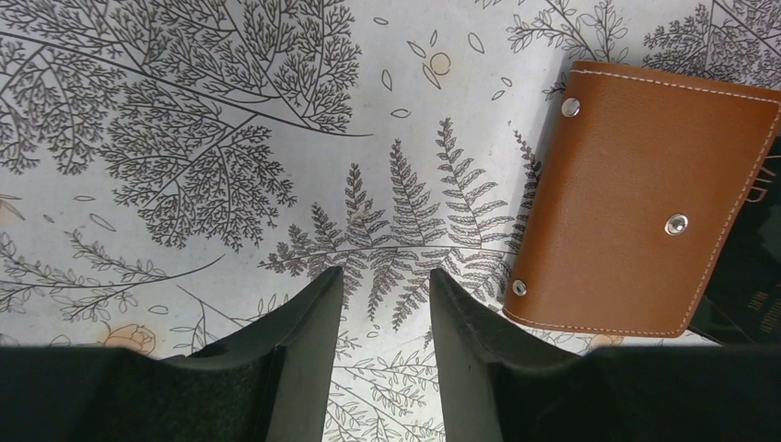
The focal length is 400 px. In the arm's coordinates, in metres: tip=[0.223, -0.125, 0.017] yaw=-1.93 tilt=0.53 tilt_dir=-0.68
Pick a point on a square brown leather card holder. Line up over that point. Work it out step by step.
Square brown leather card holder: pixel (645, 193)
Going straight down, the gripper lands at: (381, 259)
Error right in the picture: about 0.097 m
Error up in the picture: about 0.029 m
Picture right, in the arm's axes = (cos(yaw), sin(yaw)) = (cos(-1.93), sin(-1.93)) = (-0.352, -0.936)
Picture up, in the arm's axes = (-sin(yaw), cos(yaw)) = (0.936, -0.352)
Move = error right * picture right + error up * picture up = 0.097 * (-0.352, -0.936) + 0.029 * (0.936, -0.352) = (-0.007, -0.101) m
New position = tip + move = (0.223, -0.125) + (-0.007, -0.101) = (0.216, -0.226) m
Distance to move = sqrt((-0.007)^2 + (-0.101)^2) = 0.101 m
Lined up before the move (within 0.02 m)? 0.101 >= 0.02, so no
